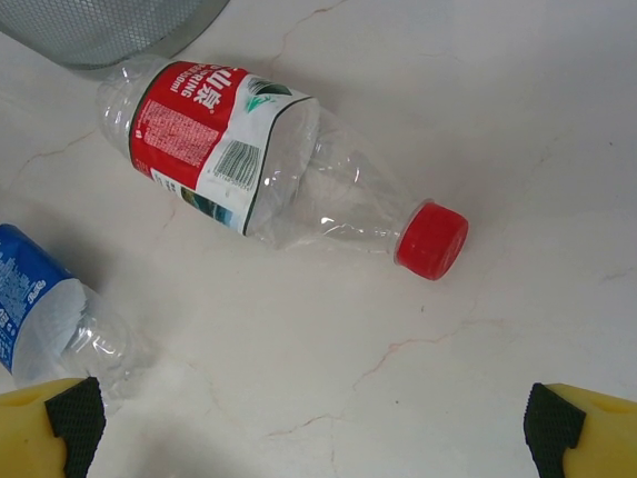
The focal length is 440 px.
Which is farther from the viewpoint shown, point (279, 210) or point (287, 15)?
point (287, 15)

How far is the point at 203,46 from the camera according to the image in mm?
304

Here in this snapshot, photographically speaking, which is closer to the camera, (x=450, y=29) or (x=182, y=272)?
(x=450, y=29)

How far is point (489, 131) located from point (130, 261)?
231 millimetres

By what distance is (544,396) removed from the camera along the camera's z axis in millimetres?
89

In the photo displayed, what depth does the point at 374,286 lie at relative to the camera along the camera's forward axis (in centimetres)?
22.8

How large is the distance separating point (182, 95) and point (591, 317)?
0.756 feet

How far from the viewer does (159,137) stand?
0.787 ft

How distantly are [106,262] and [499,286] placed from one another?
0.808ft

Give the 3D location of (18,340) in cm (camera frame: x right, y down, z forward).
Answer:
(-17.4, 5.9, 24.5)

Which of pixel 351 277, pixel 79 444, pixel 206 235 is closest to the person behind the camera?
pixel 79 444

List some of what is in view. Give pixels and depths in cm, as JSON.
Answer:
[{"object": "barcode", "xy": [241, 163], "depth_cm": 22.4}, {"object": "red-and-white label", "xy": [221, 136], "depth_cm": 23.3}]

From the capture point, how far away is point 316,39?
0.896 feet

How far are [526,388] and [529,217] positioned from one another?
0.08 m

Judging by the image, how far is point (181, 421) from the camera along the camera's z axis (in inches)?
9.80

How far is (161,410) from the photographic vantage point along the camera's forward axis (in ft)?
0.84

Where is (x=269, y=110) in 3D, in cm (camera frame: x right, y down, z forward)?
(-2.5, -6.4, 22.0)

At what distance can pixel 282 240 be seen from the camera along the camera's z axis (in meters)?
0.24
